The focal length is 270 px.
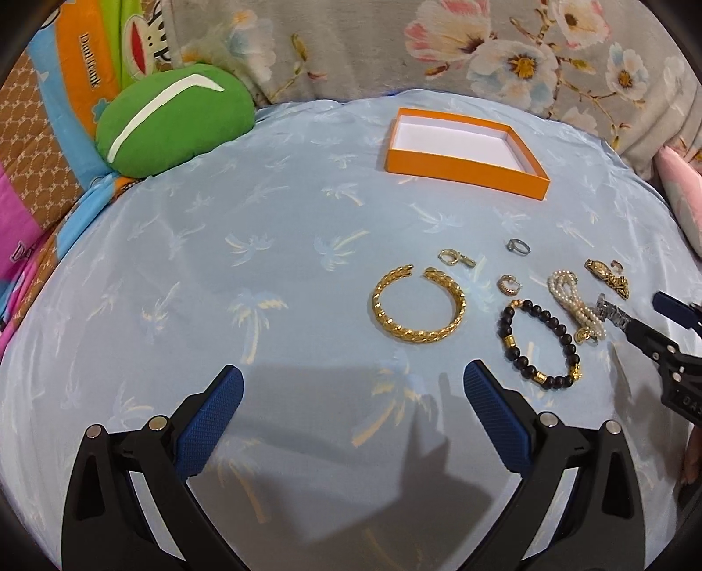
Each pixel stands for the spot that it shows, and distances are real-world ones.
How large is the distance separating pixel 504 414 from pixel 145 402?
0.193m

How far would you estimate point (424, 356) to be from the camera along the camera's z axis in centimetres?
14.7

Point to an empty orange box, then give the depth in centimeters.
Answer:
[465,169], 26.9 centimeters

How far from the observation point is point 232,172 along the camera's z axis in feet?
1.071

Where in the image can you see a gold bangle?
(419, 308)

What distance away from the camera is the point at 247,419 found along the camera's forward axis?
4.88 inches

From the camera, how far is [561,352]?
0.137 meters

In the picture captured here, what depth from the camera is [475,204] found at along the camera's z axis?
253 millimetres

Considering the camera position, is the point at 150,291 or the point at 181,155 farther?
the point at 181,155

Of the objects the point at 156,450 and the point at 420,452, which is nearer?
the point at 156,450

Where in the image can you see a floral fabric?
(439, 44)

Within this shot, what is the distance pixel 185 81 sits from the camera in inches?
14.21

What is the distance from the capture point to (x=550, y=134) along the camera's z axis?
1.256 ft

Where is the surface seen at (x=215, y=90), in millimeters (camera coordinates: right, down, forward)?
(-280, -402, 398)

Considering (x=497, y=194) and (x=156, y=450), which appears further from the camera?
(x=497, y=194)

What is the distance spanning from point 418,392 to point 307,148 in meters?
0.361

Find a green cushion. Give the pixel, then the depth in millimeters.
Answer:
(176, 119), 358 millimeters

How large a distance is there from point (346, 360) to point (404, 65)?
0.582 metres

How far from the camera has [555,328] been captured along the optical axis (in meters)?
0.147

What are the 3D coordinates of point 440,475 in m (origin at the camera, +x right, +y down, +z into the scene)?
(0.043, 0.092, 0.102)

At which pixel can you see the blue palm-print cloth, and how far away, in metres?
(263, 264), 0.202 metres

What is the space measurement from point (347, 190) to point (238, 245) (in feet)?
0.414

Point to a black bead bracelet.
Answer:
(542, 343)
